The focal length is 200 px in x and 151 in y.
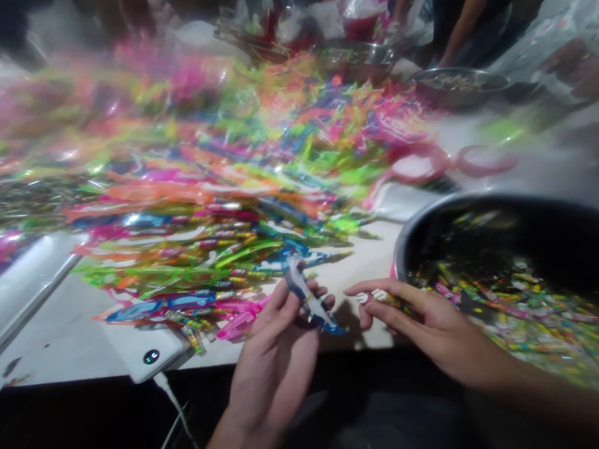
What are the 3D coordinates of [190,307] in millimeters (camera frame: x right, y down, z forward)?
(-165, 166, 313)

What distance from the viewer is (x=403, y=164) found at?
0.474 meters

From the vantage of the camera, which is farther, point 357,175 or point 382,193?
point 357,175

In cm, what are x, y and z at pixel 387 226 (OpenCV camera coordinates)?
(19.1, 0.7, 41.2)

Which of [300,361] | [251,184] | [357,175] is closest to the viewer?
[300,361]

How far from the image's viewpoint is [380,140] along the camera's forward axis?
50.4 centimetres

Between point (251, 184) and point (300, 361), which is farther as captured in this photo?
point (251, 184)

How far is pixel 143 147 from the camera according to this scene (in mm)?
654

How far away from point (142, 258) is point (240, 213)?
162 mm

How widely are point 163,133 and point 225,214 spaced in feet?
1.979

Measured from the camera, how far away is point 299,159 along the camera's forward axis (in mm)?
545

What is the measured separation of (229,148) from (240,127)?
0.103m

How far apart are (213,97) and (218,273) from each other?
87.2cm

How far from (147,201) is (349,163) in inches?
17.16

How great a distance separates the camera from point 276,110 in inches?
31.64

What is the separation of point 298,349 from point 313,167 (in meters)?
0.514

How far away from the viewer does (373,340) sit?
0.944 ft

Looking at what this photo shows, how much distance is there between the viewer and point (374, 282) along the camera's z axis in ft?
0.607

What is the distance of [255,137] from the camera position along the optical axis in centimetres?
61.6

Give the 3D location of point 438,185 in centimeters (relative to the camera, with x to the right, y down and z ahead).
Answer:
(32.6, -12.0, 43.6)

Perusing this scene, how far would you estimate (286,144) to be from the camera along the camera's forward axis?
0.590 m

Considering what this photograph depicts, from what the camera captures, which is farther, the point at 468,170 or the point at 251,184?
the point at 468,170

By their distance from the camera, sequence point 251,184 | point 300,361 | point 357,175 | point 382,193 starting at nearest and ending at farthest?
point 300,361
point 251,184
point 382,193
point 357,175
